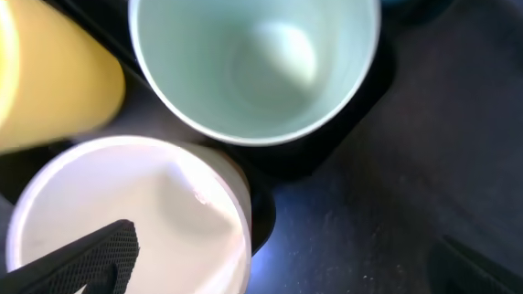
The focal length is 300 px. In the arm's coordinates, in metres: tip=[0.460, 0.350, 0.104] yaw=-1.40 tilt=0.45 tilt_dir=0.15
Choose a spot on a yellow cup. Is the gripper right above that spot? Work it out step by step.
Yellow cup: at (56, 73)
Spot straight below the gripper: (281, 193)
Error right in the image: about -0.081 m
Error up in the image: about 0.056 m
Image right, in the arm's axes = (cos(yaw), sin(yaw)) = (cos(-1.40), sin(-1.40)) = (0.170, -0.985)
Image up, in the arm's axes = (-sin(yaw), cos(yaw)) = (0.985, 0.170)
Move = error right * image right + error up * image up = -0.081 * (0.170, -0.985) + 0.056 * (0.985, 0.170) = (0.041, 0.089) m
Target = tip + move = (0.460, 0.350) + (0.041, 0.089) = (0.501, 0.439) m
Length of the move = sqrt(0.041^2 + 0.089^2) = 0.098 m
Lined up (within 0.02 m)? 0.098 >= 0.02, so no
